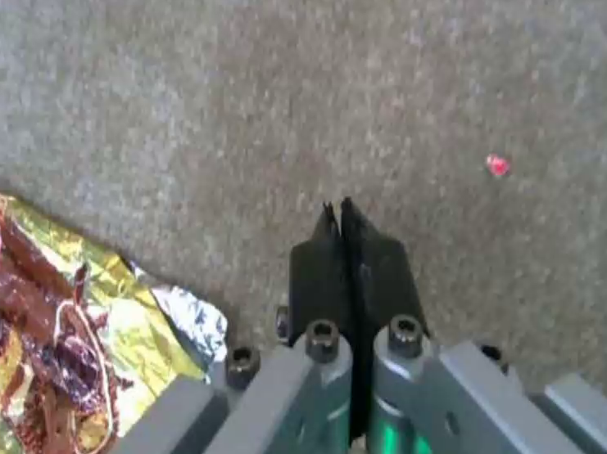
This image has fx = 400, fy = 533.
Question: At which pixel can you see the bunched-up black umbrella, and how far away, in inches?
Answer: Not in this picture.

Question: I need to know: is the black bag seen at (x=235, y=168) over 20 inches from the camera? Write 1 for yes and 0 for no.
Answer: Black bag not found.

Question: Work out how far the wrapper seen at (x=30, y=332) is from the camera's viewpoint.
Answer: 6 inches.

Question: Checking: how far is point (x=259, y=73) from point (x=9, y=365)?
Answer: 5 inches.

